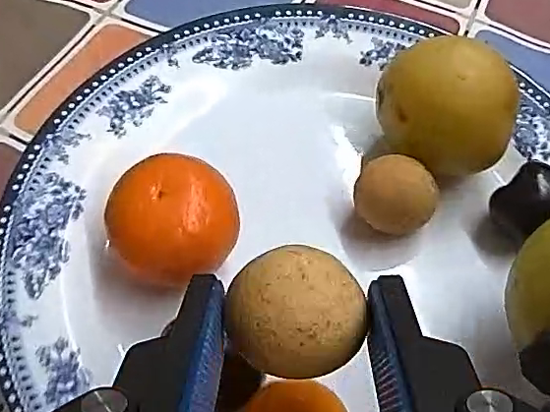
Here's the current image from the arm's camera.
- If a ripple spread out evenly in all directions from the camera, which object would it pass second, the large orange at (173, 223) or the small tan round fruit at (293, 307)?
- the large orange
- Which way should the wrist camera pan, right or left, to bring the large orange at (173, 223) to the middle of the image?
- left
- Panning which way, left or right, would be sensible if you want the large orange at (173, 223) centred in the shot?
- left
- Would an on-camera flash light the large orange at (173, 223) more strongly than the small tan round fruit at (293, 307)?
- no
